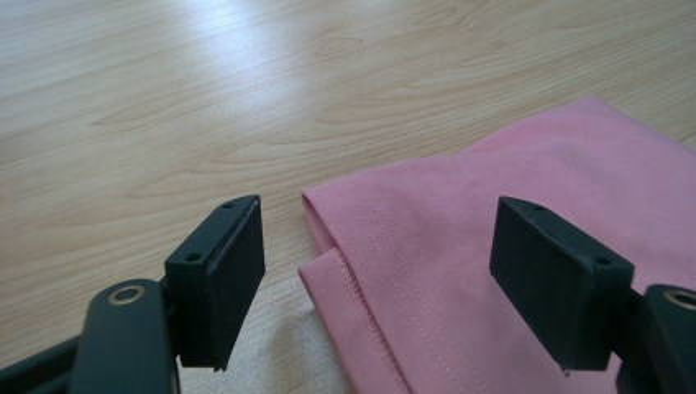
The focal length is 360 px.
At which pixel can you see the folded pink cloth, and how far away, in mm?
(445, 240), 118 mm

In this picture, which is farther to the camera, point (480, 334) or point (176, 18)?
point (176, 18)

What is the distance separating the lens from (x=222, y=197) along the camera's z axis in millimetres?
155

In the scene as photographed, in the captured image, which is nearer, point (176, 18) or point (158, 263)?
point (158, 263)

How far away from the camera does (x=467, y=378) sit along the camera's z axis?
93 millimetres

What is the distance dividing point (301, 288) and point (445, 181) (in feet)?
0.215

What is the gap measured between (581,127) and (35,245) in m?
0.234

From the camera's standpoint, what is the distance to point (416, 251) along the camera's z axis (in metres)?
0.115

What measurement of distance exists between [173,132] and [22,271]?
0.272 ft

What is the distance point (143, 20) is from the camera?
237 millimetres

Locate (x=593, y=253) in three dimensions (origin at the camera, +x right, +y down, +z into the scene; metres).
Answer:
(0.047, 0.011, 0.068)

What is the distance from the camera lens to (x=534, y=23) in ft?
0.754

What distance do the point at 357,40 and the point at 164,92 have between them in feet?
0.382

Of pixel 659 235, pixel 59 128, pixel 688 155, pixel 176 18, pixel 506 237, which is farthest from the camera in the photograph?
pixel 176 18

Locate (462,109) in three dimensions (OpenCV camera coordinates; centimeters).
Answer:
(5.9, -4.6, 18.5)

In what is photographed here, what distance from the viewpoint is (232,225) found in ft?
0.271

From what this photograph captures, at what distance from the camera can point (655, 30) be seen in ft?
0.733

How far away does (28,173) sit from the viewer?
16.4 centimetres
